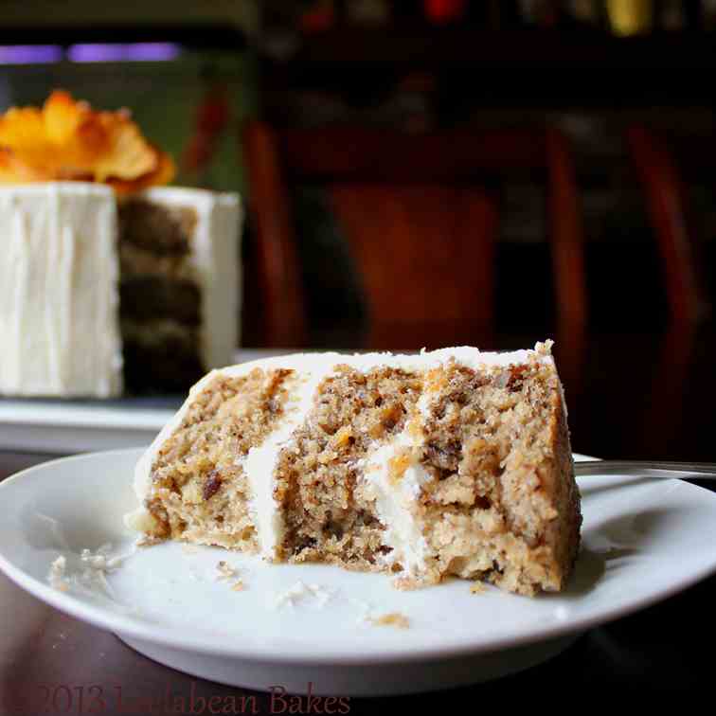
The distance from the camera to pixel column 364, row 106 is 2.7 m.
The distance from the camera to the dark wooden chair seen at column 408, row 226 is 1.9 m.
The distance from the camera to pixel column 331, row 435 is 0.8 m.
